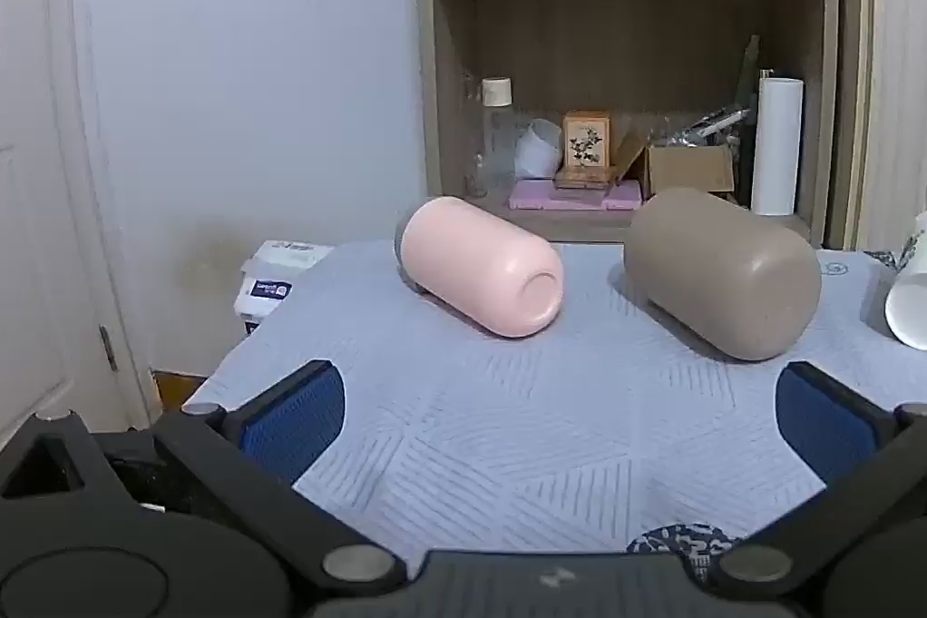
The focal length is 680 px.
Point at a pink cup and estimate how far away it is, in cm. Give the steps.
Pixel: (476, 260)
Edges: (455, 308), (507, 222)
Size in pixels = sqrt((507 - 455)^2 + (308 - 222)^2) = 100 px
Physical size ≈ 5.8 cm
Depth = focal length * physical size / size in pixels = 680 * 5.8 / 100 = 39.4 cm
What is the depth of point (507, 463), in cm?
27.2
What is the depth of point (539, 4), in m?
1.002
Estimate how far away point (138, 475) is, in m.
0.078
